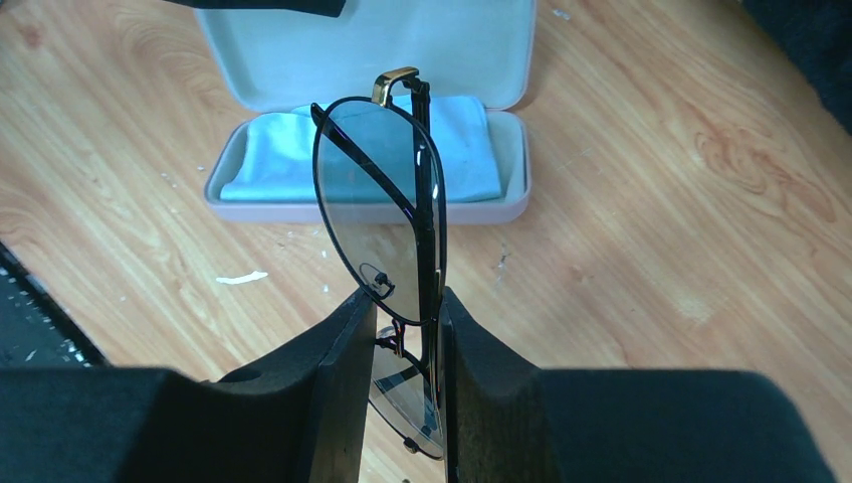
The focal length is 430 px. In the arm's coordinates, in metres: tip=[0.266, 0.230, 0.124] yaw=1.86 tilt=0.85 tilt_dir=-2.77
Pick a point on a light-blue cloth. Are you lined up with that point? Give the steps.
Light-blue cloth: pixel (273, 178)
Going straight down, the gripper lands at: (404, 295)
Gap right in the image ≈ -0.080 m
Gap up in the image ≈ 0.050 m
Image right, in the arm's axes = (cos(yaw), sin(yaw)) = (cos(1.86), sin(1.86)) = (-0.285, 0.958)
Image up, in the arm's axes = (-sin(yaw), cos(yaw)) = (-0.958, -0.285)
Move = gap right × image right + gap up × image up = -0.080 × (-0.285, 0.958) + 0.050 × (-0.958, -0.285) = (-0.025, -0.091) m
New position = tip + move = (0.266, 0.230) + (-0.025, -0.091) = (0.241, 0.139) m
Length of the move = √((-0.025)² + (-0.091)²) = 0.094 m
Lined up (within 0.02 m)? 0.094 ≥ 0.02, so no
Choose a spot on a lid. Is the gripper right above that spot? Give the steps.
Lid: pixel (296, 59)
Going straight down, the gripper lands at: (404, 295)
Gap right in the image ≈ -0.069 m
Gap up in the image ≈ 0.112 m
Image right, in the arm's axes = (cos(yaw), sin(yaw)) = (cos(1.86), sin(1.86)) = (-0.285, 0.958)
Image up, in the arm's axes = (-sin(yaw), cos(yaw)) = (-0.958, -0.285)
Move = gap right × image right + gap up × image up = -0.069 × (-0.285, 0.958) + 0.112 × (-0.958, -0.285) = (-0.088, -0.098) m
New position = tip + move = (0.266, 0.230) + (-0.088, -0.098) = (0.178, 0.132) m
Length of the move = √((-0.088)² + (-0.098)²) = 0.132 m
Lined up (within 0.02 m)? 0.132 ≥ 0.02, so no
